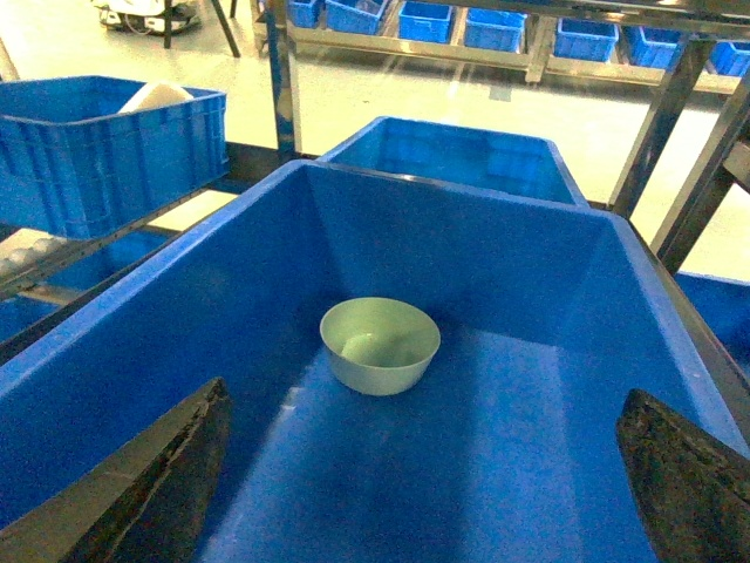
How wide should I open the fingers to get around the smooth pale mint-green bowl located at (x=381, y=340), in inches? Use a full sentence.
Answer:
The span of the smooth pale mint-green bowl located at (x=381, y=340) from edge to edge is 4.6 in.
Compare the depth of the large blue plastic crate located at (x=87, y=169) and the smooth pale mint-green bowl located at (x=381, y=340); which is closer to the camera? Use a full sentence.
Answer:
For the large blue plastic crate located at (x=87, y=169) versus the smooth pale mint-green bowl located at (x=381, y=340), closer to the camera is the smooth pale mint-green bowl.
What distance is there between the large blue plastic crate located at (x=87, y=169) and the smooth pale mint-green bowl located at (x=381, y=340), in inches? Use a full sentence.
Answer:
Taking depth into account, the large blue plastic crate located at (x=87, y=169) and the smooth pale mint-green bowl located at (x=381, y=340) are 18.6 in apart.
